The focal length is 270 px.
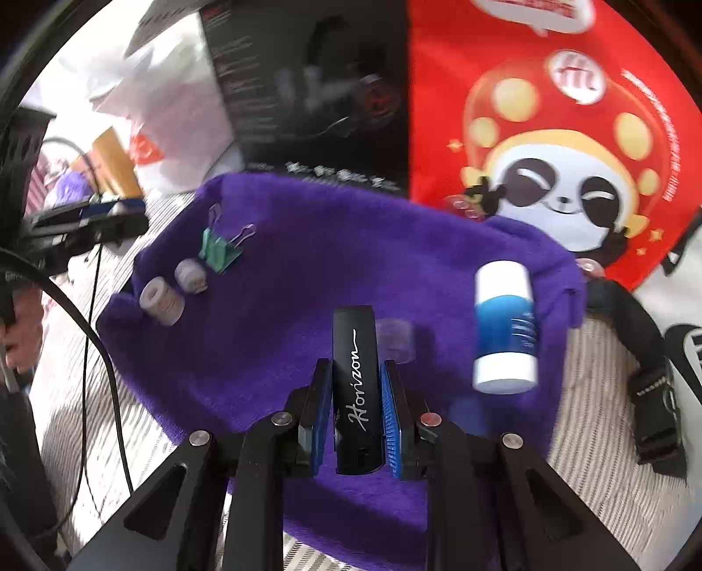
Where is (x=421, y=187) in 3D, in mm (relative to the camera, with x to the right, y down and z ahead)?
(51, -86, 195)

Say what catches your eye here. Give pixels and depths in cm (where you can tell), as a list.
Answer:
- black strap [650, 387]
- cloth [307, 272]: 19.8 cm
- clip [217, 253]: 20.4 cm
- small clear cap [395, 338]

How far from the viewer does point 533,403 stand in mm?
114

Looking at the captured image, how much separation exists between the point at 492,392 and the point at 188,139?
0.37 metres

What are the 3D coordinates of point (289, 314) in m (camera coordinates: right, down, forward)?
(-0.046, 0.012, 0.181)

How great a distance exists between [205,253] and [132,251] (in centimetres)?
17.2

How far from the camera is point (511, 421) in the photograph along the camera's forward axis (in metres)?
0.13

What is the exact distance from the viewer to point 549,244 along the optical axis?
0.466 ft

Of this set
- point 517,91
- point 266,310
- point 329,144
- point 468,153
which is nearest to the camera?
point 517,91

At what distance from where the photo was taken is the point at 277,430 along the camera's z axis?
0.225 ft

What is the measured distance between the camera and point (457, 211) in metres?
0.19

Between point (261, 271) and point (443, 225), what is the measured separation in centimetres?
14.2

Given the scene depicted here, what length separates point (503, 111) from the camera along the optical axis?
0.373 ft

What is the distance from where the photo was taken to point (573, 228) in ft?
0.46

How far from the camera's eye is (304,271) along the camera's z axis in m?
0.20

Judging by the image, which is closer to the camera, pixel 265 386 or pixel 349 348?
pixel 349 348

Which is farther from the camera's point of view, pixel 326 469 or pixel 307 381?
pixel 307 381

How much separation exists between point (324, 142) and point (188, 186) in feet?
0.69
